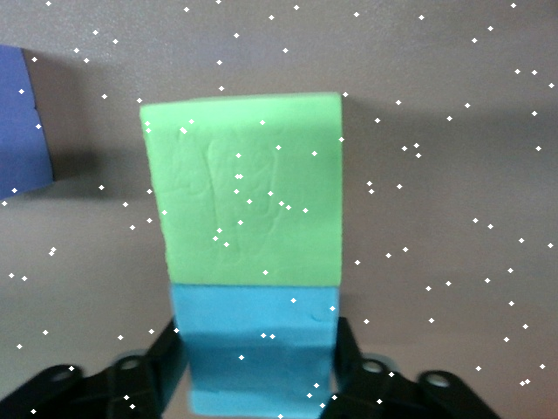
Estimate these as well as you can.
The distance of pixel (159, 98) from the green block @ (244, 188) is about 8.1 cm.
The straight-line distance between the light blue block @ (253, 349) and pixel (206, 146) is 7.4 cm.
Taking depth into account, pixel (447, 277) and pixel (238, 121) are 13.9 cm apart.
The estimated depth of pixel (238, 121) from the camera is 9.4 cm.
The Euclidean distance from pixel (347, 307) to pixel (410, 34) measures 13.4 cm.
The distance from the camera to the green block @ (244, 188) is 10.0 cm.
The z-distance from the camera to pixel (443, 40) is 13.7 cm.
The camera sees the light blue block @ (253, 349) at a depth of 12.2 cm.
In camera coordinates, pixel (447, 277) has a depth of 17.3 cm.
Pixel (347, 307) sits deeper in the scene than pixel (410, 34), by 4.6 cm.
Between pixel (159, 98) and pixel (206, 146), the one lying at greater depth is pixel (159, 98).
